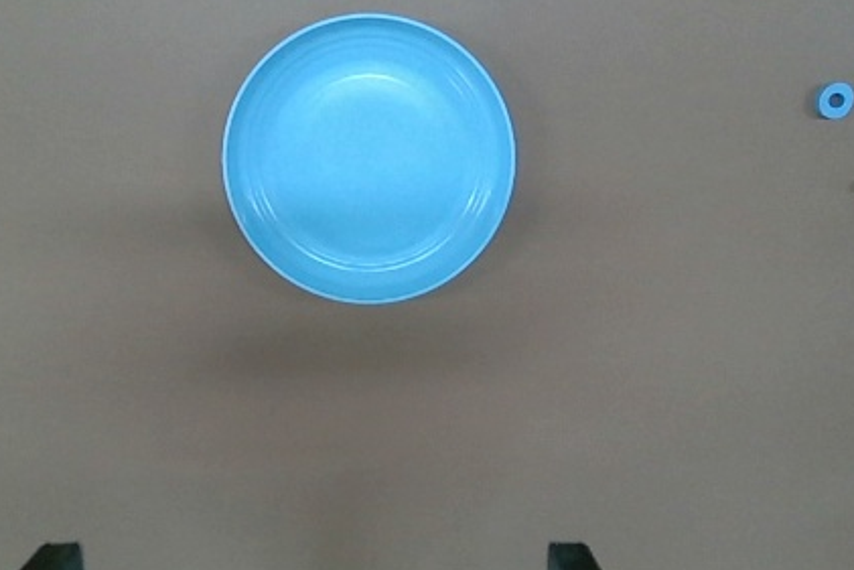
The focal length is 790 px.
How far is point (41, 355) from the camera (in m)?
0.588
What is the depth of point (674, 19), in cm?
53.1
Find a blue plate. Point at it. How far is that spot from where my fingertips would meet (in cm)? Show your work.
Where the fingertips would meet: at (318, 559), depth ≈ 16.4 cm
Blue plate: at (368, 153), depth ≈ 54.5 cm
Forward = object depth - fingertip depth = 54.5 - 16.4 = 38.1 cm
Right of the fingertips ≈ 1.1 cm
Down from the fingertips ≈ -13.8 cm
Distance = √(forward² + right² + down²) = √(38.1² + 1.1² + (-13.8)²) = 40.5 cm
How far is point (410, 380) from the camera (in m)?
0.600
